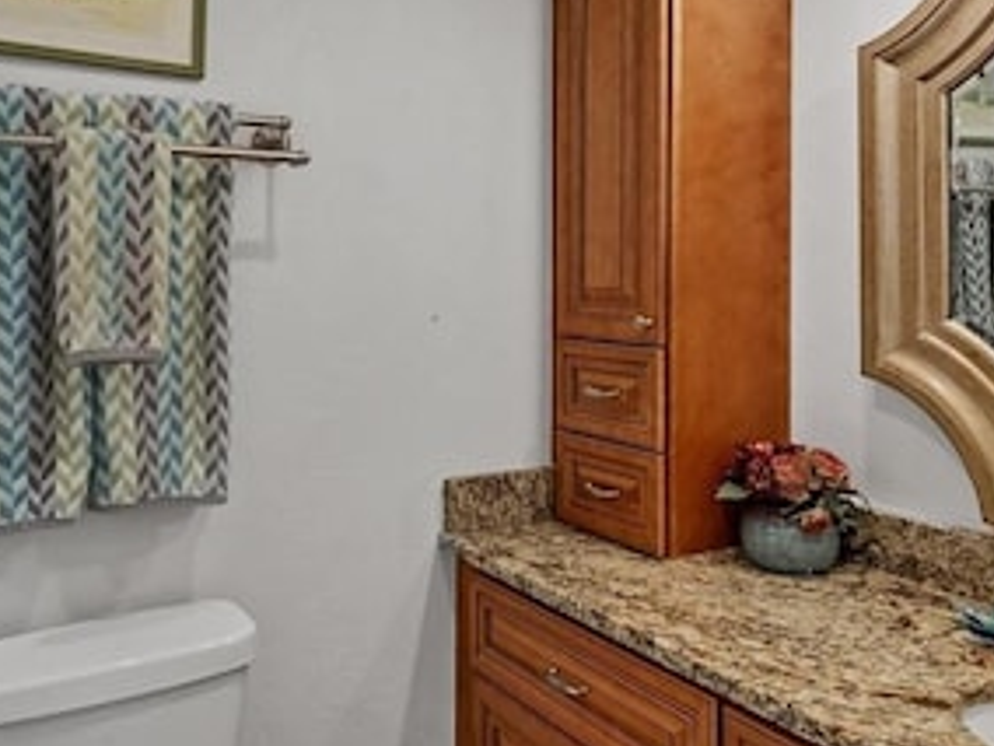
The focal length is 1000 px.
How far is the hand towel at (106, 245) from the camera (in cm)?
163.3
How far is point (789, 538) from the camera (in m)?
1.80
